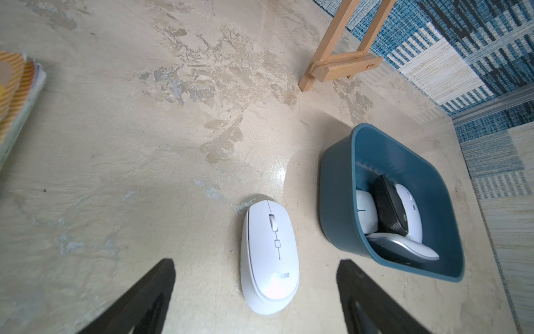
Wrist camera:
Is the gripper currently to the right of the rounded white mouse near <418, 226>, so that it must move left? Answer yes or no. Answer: No.
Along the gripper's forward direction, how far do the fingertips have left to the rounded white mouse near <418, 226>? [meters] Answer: 0.167
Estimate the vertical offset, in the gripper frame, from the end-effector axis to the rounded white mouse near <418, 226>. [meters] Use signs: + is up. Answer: -0.140
